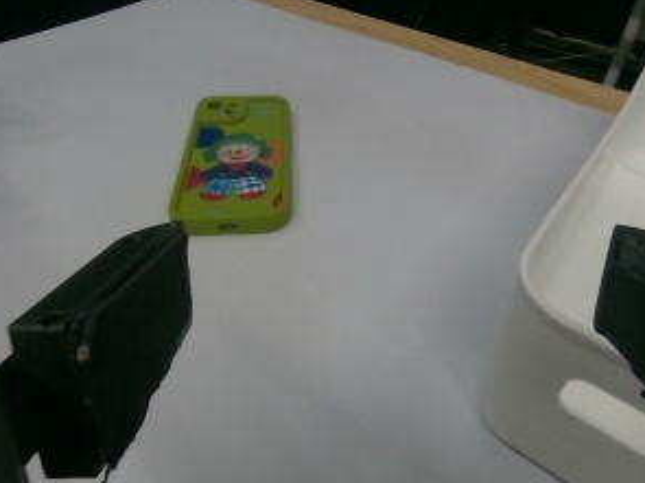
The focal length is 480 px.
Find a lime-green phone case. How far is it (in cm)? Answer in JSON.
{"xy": [230, 193], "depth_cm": 30.5}
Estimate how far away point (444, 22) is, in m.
1.67
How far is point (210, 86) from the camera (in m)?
0.43
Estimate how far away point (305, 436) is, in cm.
20.4
